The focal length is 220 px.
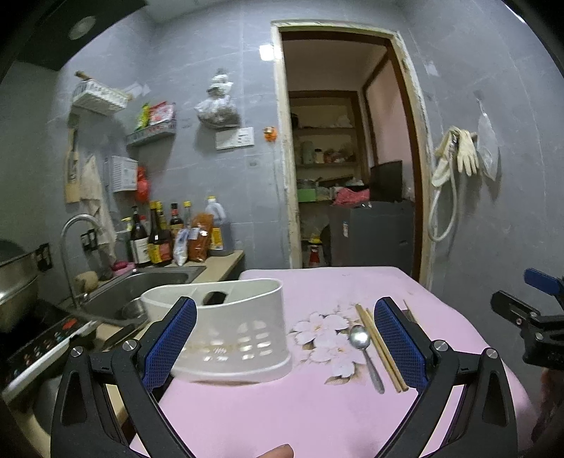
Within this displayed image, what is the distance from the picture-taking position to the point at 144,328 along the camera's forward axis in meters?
0.348

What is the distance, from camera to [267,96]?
834 mm

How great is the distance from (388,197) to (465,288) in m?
0.886

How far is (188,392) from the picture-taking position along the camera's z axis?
0.694 feet

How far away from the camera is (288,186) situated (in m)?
0.922

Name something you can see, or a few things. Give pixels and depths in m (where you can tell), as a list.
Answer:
- metal spoon (363, 347): 0.287 m
- steel sink (118, 292): 0.612 m
- pink floral tablecloth (316, 406): 0.192 m
- white perforated utensil holder (232, 332): 0.226 m
- faucet (64, 248)
- induction cooker (43, 338)

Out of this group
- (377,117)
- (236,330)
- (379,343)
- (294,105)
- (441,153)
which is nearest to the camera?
(236,330)

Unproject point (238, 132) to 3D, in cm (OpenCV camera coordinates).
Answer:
(-19.9, -46.6, 86.1)

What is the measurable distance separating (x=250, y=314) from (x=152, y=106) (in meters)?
1.136

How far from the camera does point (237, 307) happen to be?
22.2 cm

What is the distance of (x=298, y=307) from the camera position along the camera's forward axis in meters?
0.435

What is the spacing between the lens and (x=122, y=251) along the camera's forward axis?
76.7 centimetres

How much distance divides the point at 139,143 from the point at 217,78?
0.497m

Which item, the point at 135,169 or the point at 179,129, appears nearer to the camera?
the point at 135,169

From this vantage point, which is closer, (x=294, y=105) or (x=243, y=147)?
(x=243, y=147)

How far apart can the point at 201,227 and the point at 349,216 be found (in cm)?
89.5

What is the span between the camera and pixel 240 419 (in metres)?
0.176

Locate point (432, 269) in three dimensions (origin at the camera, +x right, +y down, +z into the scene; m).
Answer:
(0.799, 0.168, 0.951)
